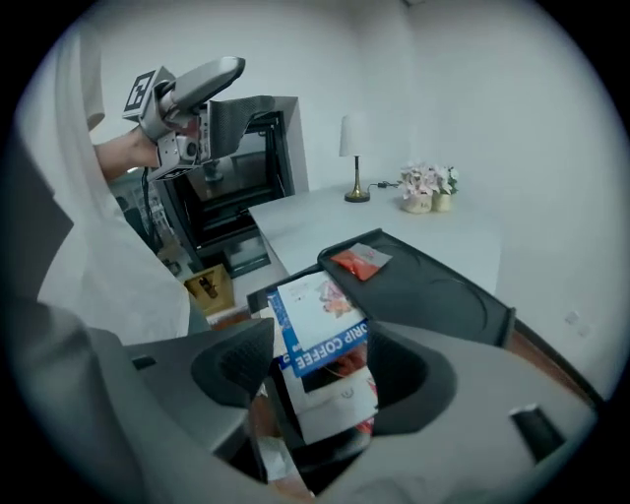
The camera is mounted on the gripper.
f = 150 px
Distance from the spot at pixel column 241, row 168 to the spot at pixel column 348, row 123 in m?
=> 1.346
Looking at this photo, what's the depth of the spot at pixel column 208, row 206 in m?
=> 1.327
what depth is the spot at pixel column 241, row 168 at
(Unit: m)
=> 1.370
